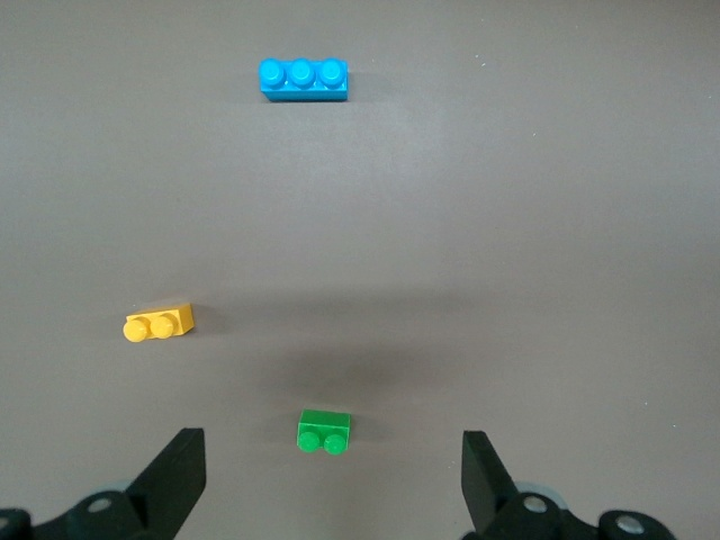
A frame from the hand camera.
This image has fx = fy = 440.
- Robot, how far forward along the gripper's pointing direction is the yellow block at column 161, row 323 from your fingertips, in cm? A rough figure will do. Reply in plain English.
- The yellow block at column 161, row 323 lies ahead of the gripper tips, along the gripper axis, by 33 centimeters.
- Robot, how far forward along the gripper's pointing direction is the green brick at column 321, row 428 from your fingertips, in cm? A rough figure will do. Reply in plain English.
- The green brick at column 321, row 428 lies ahead of the gripper tips, along the gripper axis, by 36 centimeters.
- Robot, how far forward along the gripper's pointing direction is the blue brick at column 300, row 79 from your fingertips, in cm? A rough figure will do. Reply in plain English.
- The blue brick at column 300, row 79 lies ahead of the gripper tips, along the gripper axis, by 32 centimeters.
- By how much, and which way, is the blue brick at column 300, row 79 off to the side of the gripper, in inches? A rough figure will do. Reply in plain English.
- Centering the tool tip on the blue brick at column 300, row 79 calls for a sideways translation of 2 inches left.
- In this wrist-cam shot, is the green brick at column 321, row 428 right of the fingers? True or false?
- false
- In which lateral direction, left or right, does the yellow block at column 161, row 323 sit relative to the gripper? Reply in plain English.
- Relative to the gripper, the yellow block at column 161, row 323 is on the left.
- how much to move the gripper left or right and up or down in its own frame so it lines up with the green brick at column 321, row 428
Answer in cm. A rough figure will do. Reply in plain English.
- Aligning the claw with the green brick at column 321, row 428 in the tool frame takes 4 centimeters left and 16 centimeters down.
